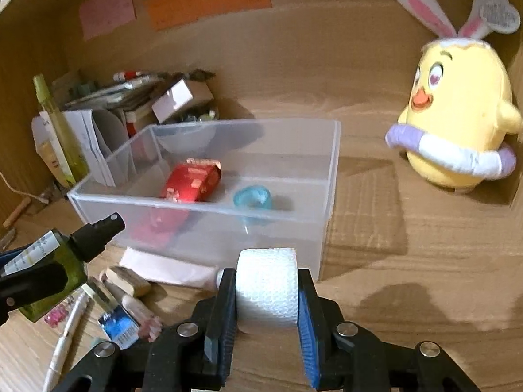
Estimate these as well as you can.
**Question:** Splitting the image with a vertical line between the yellow plush chick and the white tape roll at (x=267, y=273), is the white tape roll in the right or left part?
**Answer:** left

**Question:** One person says the yellow plush chick is left of the white tape roll in the camera view; another says right. Which word did the correct person use: right or left?
**Answer:** right

**Question:** Stretching a string straight from the camera to each, which of the white tape roll or the yellow plush chick needs more string?
**Answer:** the yellow plush chick

**Question:** Suppose a depth sensor's output is colored so far things are bright and near things are dark. Which of the white tape roll or the yellow plush chick shows up darker?
**Answer:** the white tape roll

**Question:** If objects were handed over in order from the top of the image to the bottom, which of the white tape roll or the yellow plush chick would be handed over first?
**Answer:** the yellow plush chick

